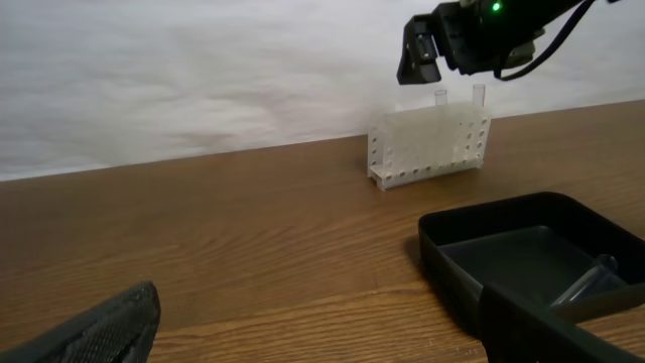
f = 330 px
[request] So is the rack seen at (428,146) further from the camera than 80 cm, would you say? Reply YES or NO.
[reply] NO
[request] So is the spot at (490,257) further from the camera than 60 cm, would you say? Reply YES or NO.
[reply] NO
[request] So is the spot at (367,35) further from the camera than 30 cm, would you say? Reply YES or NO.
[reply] YES
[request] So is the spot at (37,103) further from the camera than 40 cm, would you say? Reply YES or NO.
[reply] YES
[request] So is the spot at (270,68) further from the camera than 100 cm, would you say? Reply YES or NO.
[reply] NO
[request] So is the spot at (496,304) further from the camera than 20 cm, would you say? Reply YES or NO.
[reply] NO
